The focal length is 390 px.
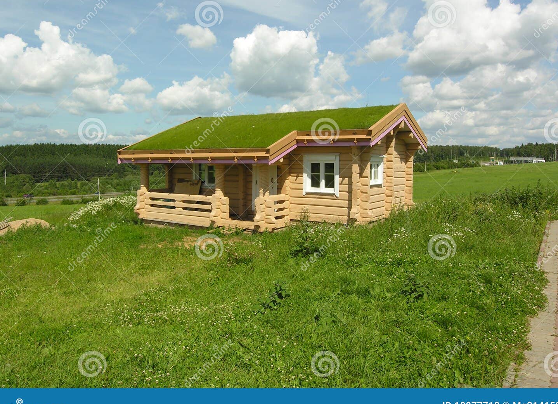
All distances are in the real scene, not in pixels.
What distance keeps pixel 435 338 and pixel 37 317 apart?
256 inches

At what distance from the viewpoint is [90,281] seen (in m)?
8.83

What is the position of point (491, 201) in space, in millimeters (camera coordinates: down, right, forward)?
(-51, 9966, 18730)

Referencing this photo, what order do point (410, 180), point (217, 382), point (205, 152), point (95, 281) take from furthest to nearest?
point (410, 180) > point (205, 152) > point (95, 281) > point (217, 382)

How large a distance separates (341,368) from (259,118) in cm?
1323

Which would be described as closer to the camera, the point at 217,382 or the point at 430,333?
the point at 217,382

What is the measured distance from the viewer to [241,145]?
13908mm

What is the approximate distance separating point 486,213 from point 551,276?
6.14m

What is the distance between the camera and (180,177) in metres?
17.8

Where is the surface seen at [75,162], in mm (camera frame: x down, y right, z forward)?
(-5175, -26446, 50056)

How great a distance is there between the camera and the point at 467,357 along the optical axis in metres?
5.13

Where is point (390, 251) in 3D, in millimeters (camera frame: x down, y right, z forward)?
(1228, 2781, 9842)

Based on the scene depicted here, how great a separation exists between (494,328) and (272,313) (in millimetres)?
3344

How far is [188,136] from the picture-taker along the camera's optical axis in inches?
661

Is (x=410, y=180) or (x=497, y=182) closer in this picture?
(x=410, y=180)

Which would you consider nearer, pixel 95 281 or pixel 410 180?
pixel 95 281

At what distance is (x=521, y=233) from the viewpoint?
1260 cm

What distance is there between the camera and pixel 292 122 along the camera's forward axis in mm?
14837

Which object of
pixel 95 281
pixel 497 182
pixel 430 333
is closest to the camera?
pixel 430 333

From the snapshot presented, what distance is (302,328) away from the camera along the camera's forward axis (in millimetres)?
5871

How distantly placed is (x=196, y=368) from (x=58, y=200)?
4392cm

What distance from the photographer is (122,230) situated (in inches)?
567

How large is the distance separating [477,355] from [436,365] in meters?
0.64
